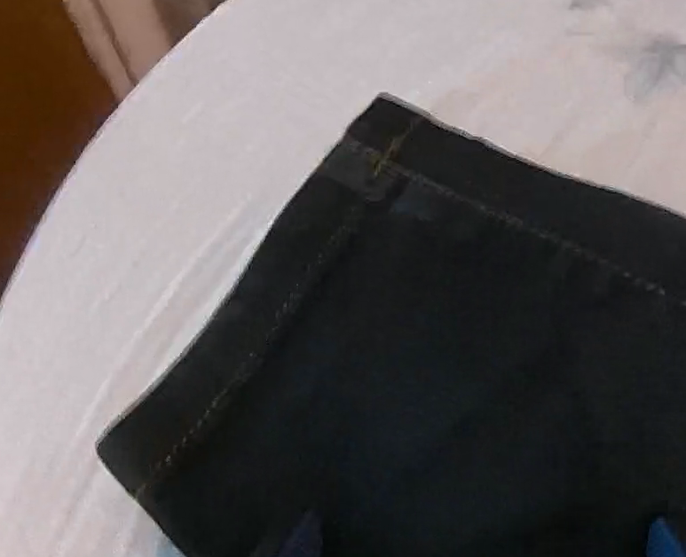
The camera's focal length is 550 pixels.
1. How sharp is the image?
Rather soft and slightly blurry
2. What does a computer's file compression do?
It encodes data more efficiently so that a file takes up less storage space.
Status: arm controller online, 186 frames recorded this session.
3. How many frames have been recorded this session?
The status message says 186 frames have been recorded this session.
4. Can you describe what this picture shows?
A piece of dark fabric with stitched hems lies on a pale, faintly patterned cloth surface with a curved edge, with something brown in the top left corner.
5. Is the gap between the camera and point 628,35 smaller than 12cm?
no
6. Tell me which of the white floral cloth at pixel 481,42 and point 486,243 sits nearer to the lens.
point 486,243
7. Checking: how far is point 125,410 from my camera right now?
15.6cm
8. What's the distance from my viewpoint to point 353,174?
17.2cm
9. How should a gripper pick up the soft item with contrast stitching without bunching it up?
Pinch it gently at a corner or along a hemmed edge and lift slowly.
